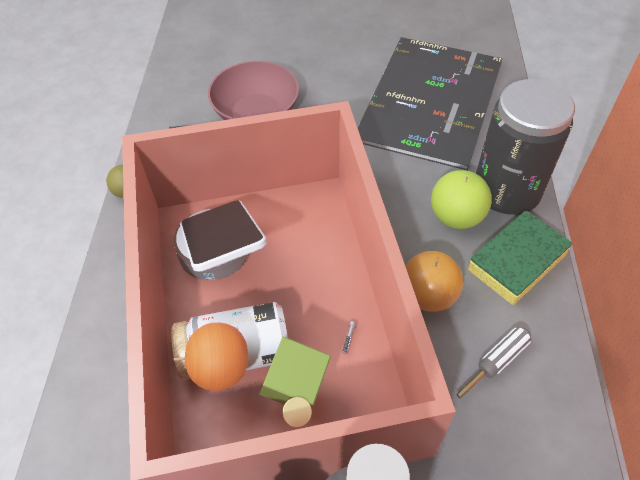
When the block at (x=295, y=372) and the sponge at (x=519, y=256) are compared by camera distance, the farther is the sponge.
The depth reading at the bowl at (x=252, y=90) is 897 millimetres.
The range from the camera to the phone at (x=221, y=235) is 628 millimetres.
